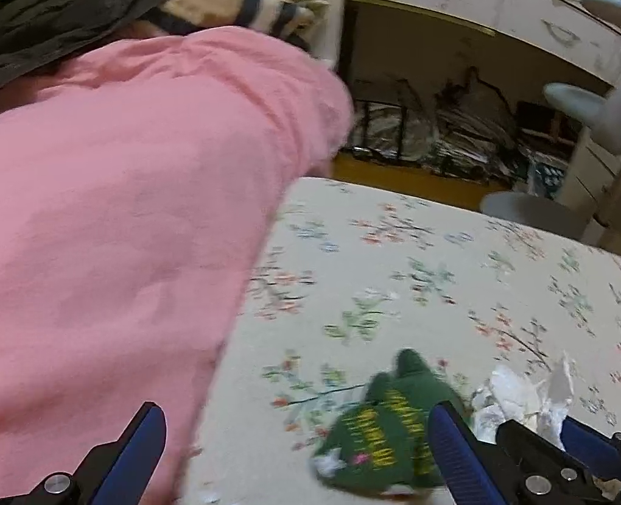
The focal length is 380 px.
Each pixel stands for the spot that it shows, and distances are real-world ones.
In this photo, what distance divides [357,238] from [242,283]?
3.23 inches

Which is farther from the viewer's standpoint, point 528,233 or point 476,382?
point 528,233

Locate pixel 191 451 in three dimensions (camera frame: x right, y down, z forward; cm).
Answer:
(-4.8, 7.9, 13.0)

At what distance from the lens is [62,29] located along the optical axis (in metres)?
0.37

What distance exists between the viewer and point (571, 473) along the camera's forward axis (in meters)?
0.06

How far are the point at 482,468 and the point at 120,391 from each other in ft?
0.43

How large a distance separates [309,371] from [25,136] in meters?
0.28

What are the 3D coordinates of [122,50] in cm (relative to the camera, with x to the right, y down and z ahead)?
(-21.5, -24.9, 35.9)

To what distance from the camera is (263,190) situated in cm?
27.5

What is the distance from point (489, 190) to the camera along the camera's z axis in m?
1.30

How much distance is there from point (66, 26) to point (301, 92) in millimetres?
360

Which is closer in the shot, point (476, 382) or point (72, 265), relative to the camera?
point (72, 265)

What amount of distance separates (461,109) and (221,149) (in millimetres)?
1324

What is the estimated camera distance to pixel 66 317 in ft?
0.43

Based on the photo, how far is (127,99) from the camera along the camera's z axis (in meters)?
0.30

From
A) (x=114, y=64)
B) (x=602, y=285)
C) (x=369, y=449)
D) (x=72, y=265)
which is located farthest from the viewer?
(x=114, y=64)

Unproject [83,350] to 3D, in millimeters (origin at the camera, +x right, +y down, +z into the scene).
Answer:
(-90, 36, 126)

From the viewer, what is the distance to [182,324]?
6.73 inches

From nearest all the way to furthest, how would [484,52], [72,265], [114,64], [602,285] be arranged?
[72,265], [602,285], [114,64], [484,52]

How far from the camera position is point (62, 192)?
0.565 feet

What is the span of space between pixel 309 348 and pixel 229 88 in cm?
30.4

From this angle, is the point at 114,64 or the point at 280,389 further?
the point at 114,64

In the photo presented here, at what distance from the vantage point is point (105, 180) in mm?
190
